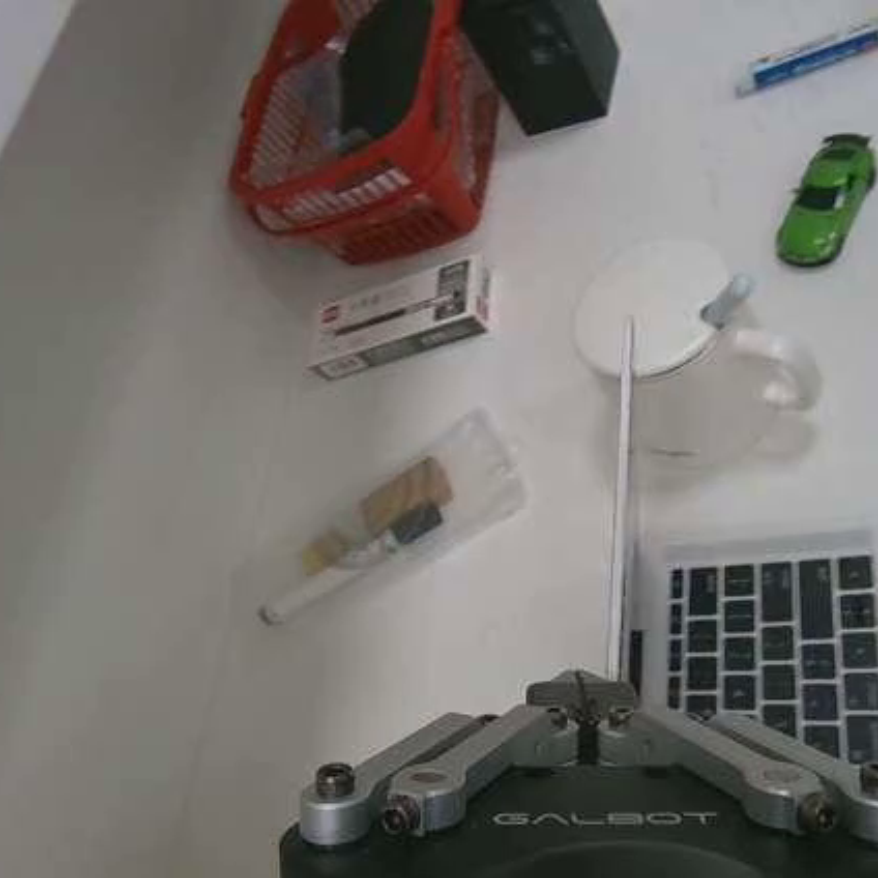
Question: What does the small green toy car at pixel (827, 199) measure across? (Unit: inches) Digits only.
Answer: 1.5

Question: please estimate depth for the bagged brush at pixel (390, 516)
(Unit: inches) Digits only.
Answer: 20.8

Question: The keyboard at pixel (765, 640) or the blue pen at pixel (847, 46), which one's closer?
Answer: keyboard

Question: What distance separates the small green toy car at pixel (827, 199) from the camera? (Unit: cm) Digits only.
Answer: 46.8

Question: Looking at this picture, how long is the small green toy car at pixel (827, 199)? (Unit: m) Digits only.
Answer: 0.086

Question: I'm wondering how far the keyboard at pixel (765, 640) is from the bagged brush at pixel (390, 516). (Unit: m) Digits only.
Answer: 0.253

